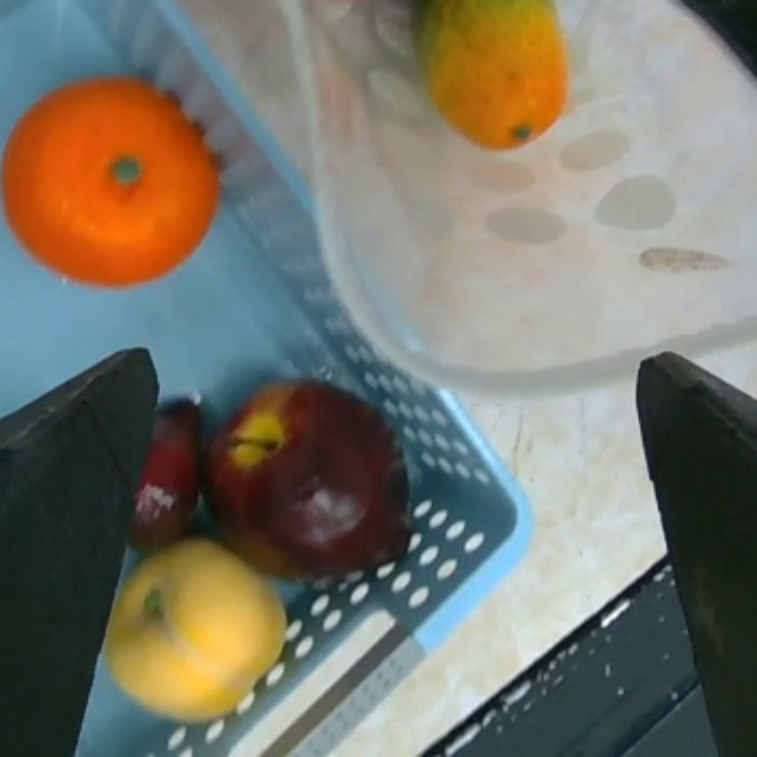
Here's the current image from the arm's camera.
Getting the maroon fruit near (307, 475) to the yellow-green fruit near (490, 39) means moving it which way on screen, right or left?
right
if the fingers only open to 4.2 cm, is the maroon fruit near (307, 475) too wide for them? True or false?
true
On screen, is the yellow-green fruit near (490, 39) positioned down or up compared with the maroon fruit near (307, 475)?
up
